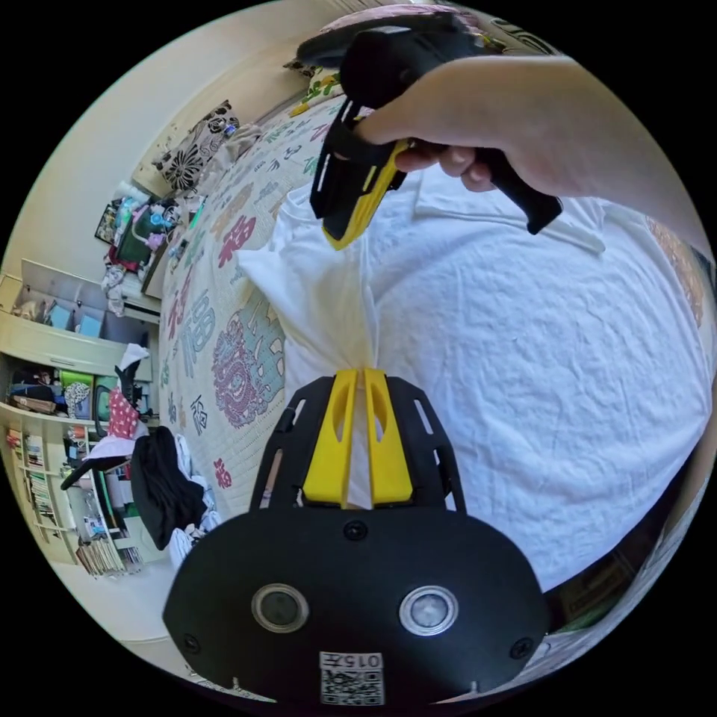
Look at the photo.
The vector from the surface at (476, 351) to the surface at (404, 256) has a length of 0.130 m.
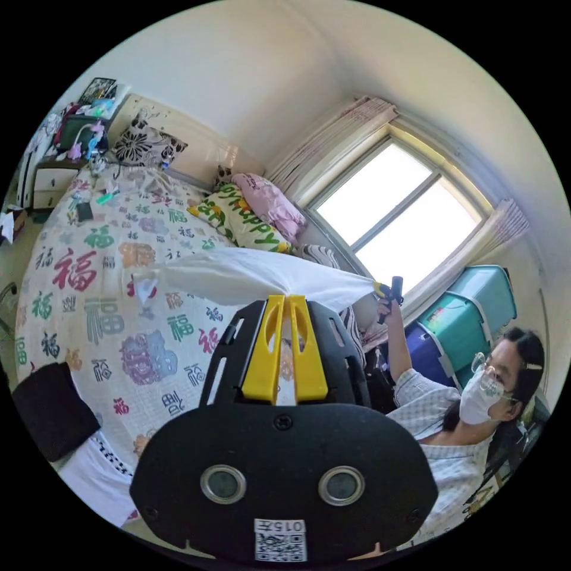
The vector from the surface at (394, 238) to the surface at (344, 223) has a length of 0.684 m.
